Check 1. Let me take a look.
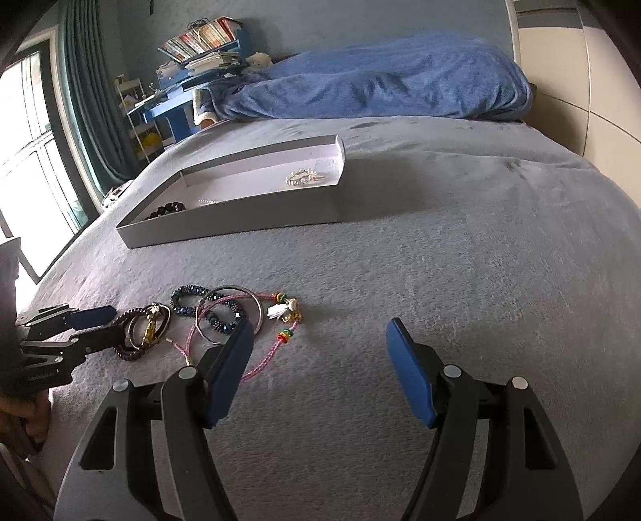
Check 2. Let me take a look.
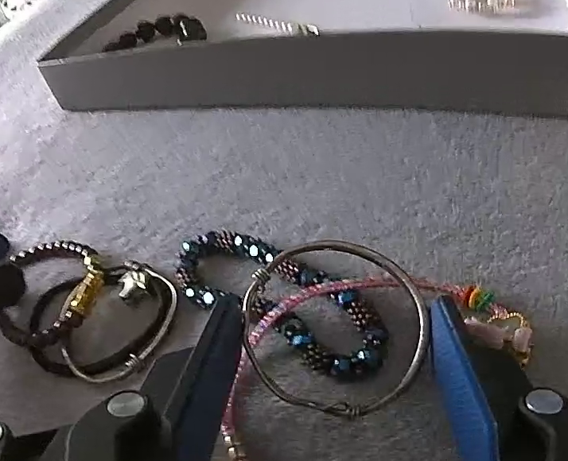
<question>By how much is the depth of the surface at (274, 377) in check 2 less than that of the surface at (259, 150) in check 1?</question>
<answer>22.7cm.</answer>
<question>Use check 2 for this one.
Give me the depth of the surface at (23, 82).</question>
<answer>33.6cm.</answer>
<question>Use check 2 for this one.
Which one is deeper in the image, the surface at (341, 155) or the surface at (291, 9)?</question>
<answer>The surface at (291, 9).</answer>
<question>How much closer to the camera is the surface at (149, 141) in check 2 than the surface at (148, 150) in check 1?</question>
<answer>140.9cm.</answer>
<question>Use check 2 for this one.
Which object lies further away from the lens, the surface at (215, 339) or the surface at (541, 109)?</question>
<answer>The surface at (541, 109).</answer>
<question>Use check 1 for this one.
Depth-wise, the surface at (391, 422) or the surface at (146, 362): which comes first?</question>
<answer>The surface at (391, 422).</answer>
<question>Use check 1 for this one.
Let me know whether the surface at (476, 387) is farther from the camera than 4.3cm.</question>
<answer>Yes.</answer>
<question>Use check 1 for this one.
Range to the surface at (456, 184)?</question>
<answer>25.1cm.</answer>
